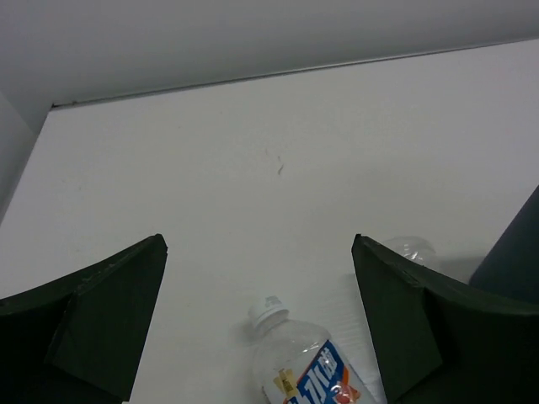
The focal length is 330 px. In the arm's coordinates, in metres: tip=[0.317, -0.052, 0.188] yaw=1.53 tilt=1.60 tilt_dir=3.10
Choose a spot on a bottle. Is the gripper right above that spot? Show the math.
Bottle: at (300, 368)
Where the gripper would land: (273, 340)
Gap right in the image ≈ 0.018 m
Gap up in the image ≈ -0.023 m
Image right, in the arm's axes = (cos(yaw), sin(yaw)) = (cos(1.53), sin(1.53)) = (0.041, 0.999)
Image up, in the arm's axes = (-sin(yaw), cos(yaw)) = (-0.999, 0.041)
Move = gap right · image right + gap up · image up = 0.018 · (0.041, 0.999) + (-0.023) · (-0.999, 0.041) = (0.024, 0.017) m
New position = tip + move = (0.317, -0.052) + (0.024, 0.017) = (0.341, -0.035) m
Distance to move = √(0.024² + 0.017²) = 0.029 m
Lined up (within 0.02 m)? 0.029 ≥ 0.02, so no
